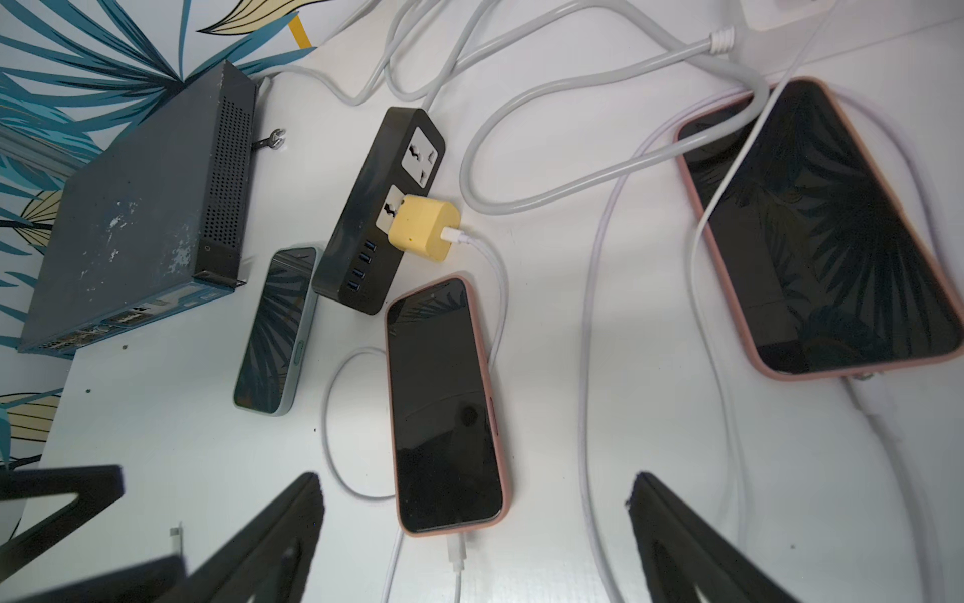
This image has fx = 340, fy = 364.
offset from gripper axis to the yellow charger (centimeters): left 4.1, then up 1.8
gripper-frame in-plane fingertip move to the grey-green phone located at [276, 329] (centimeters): left 18.8, then down 8.0
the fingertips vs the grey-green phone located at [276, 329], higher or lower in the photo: lower
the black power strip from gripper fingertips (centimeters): 21.1
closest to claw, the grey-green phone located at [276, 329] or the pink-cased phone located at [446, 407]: pink-cased phone
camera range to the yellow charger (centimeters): 25.4
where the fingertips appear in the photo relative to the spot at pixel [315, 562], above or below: above
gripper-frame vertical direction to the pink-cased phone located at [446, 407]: down
